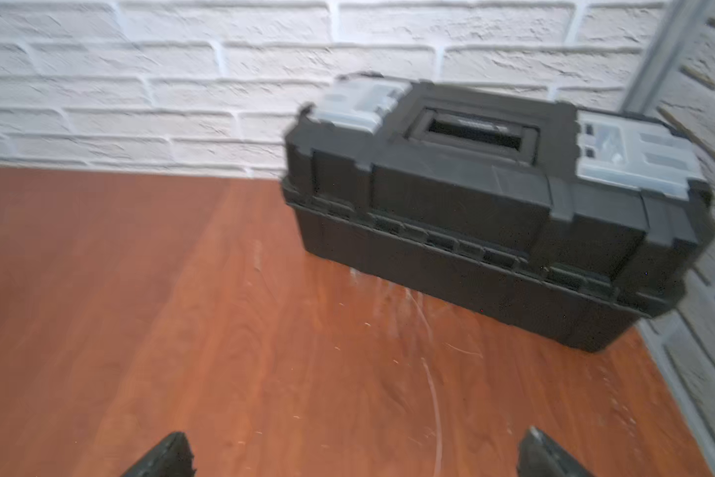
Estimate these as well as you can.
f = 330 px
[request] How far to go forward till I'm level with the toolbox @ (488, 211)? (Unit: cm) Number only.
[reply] 23.0
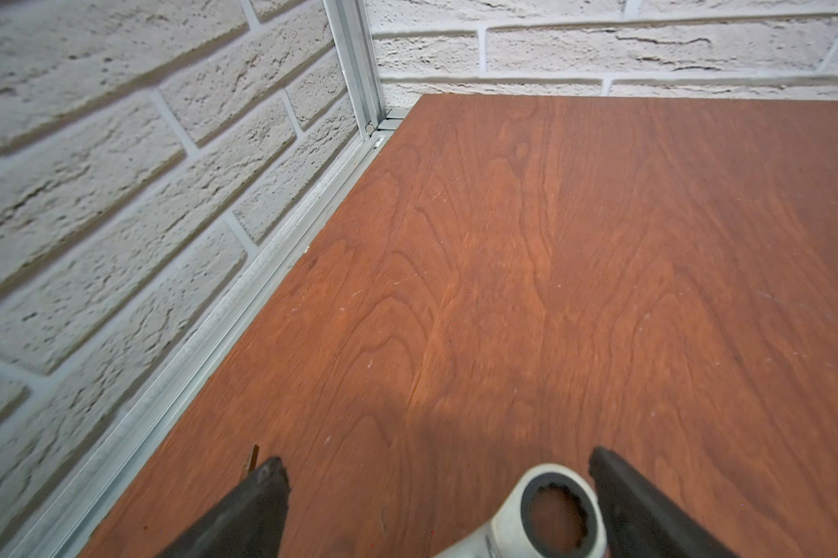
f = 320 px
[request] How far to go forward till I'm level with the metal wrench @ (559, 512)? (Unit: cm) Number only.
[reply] 1.7
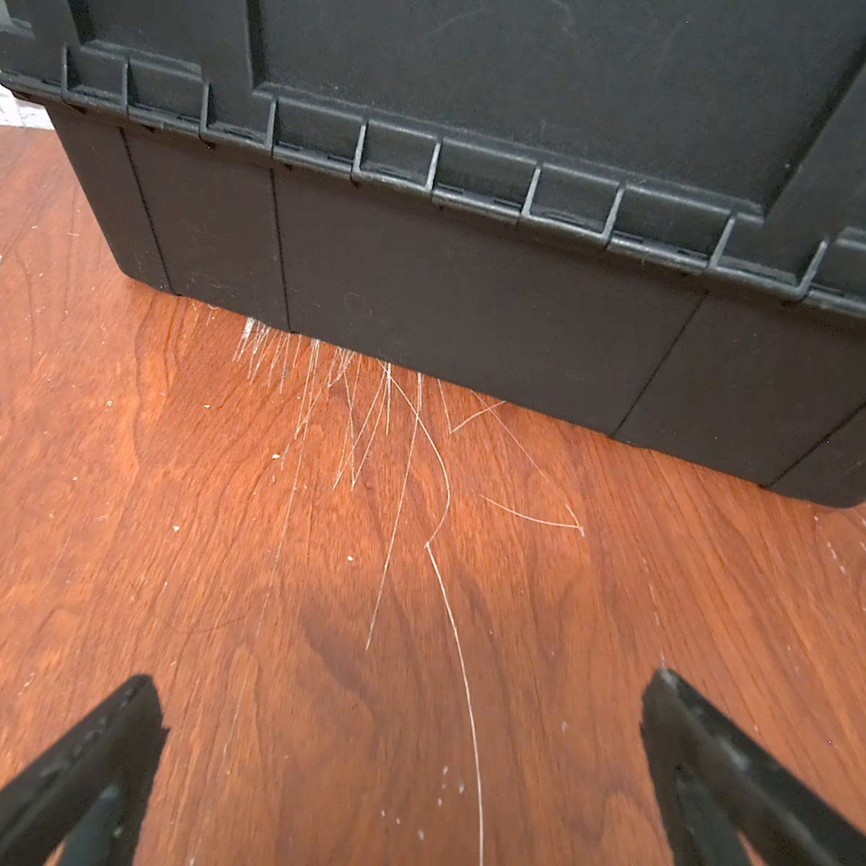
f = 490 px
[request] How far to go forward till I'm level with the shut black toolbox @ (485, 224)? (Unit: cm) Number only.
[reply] 11.4
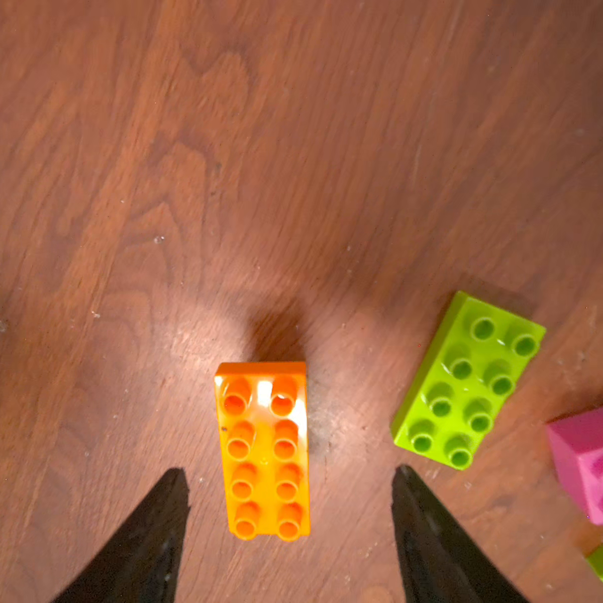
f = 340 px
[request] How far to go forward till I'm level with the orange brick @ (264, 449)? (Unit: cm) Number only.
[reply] 2.2
